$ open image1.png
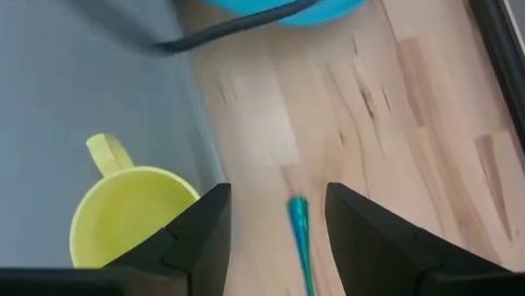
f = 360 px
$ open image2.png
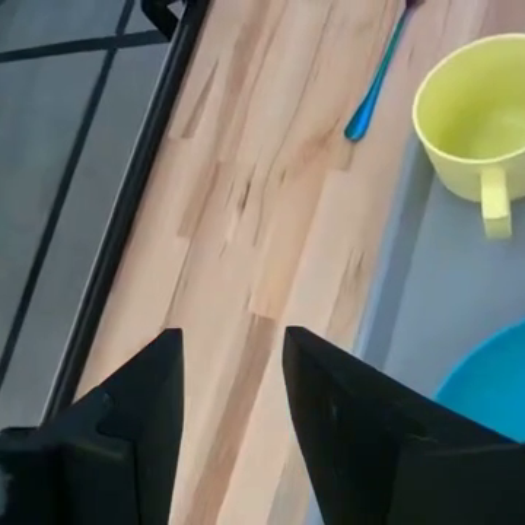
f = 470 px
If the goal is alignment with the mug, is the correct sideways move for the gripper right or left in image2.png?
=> right
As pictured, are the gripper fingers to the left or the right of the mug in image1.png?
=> right
